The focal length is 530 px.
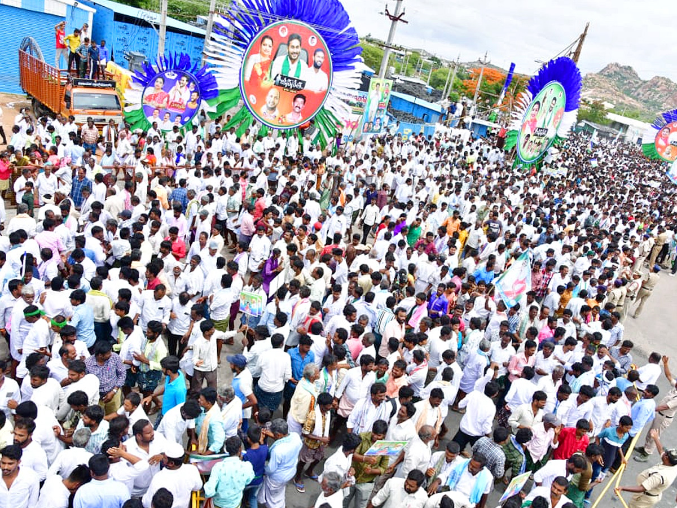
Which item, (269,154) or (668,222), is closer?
(269,154)

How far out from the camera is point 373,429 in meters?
4.57

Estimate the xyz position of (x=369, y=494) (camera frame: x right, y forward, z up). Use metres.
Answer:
(0.28, 4.84, -2.21)

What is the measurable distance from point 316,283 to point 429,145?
51.4ft

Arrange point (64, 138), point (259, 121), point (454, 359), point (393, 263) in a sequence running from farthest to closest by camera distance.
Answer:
1. point (64, 138)
2. point (259, 121)
3. point (393, 263)
4. point (454, 359)

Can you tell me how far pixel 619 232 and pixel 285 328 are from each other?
1238 cm

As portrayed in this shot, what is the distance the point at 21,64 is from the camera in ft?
58.2

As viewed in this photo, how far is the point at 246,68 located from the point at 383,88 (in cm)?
841

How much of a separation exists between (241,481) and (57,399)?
170 centimetres

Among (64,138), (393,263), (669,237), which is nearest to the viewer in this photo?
(393,263)

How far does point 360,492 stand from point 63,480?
248 centimetres

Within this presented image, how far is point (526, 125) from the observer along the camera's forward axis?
17266 mm

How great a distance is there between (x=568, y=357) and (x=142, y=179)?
7.28m

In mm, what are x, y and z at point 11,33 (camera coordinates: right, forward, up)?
(-12891, 20797, 8709)

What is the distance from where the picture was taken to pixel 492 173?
62.8ft

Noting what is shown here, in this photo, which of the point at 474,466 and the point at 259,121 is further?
the point at 259,121

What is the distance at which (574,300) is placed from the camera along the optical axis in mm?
8977

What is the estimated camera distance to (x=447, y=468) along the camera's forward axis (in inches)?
183

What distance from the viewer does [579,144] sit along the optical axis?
4397cm

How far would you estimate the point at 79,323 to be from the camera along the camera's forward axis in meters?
5.33

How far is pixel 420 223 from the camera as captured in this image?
34.6ft

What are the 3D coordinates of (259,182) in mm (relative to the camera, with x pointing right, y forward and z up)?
(-1704, 11422, 1558)

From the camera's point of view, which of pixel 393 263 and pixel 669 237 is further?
pixel 669 237
